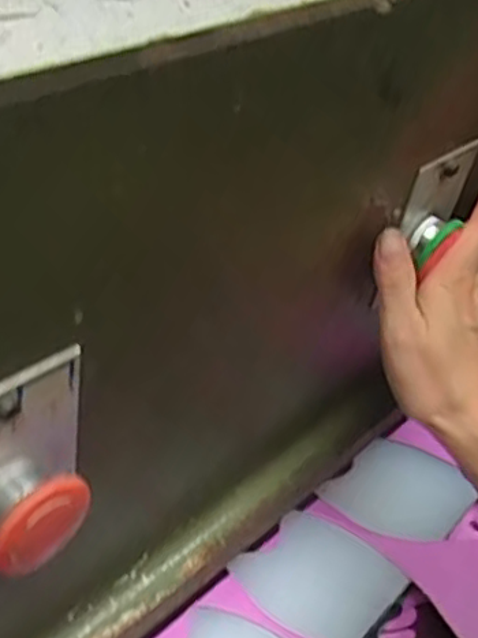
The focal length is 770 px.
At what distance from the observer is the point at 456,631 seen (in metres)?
0.474

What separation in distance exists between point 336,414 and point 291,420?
3.1 centimetres

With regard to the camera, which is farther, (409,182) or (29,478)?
(409,182)

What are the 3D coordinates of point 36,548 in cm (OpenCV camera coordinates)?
(-6.8, 7.7, 25.4)

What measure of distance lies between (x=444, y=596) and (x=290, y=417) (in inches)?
5.81

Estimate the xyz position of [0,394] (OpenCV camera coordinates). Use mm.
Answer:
(-74, 23, 236)

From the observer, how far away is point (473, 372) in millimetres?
397

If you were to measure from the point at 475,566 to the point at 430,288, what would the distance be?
206 millimetres

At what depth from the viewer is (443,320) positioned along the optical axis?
401mm

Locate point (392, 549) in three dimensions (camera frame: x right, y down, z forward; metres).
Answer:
(0.100, 0.151, 0.506)

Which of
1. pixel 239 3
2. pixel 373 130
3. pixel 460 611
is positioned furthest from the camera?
pixel 460 611

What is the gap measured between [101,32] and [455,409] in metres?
0.257

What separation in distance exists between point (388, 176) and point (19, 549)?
0.245 metres

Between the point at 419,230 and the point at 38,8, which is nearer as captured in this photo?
the point at 38,8

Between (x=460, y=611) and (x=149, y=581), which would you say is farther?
(x=460, y=611)

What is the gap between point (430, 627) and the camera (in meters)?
0.473

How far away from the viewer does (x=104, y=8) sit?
241mm

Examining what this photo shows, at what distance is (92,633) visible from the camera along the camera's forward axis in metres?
0.372

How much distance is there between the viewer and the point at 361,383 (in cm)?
49.6

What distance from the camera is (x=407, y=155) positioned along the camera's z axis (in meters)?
0.374

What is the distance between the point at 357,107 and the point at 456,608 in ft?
1.050

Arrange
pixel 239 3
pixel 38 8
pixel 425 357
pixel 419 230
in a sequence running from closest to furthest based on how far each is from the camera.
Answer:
1. pixel 38 8
2. pixel 239 3
3. pixel 425 357
4. pixel 419 230

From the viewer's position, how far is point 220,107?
0.804 feet
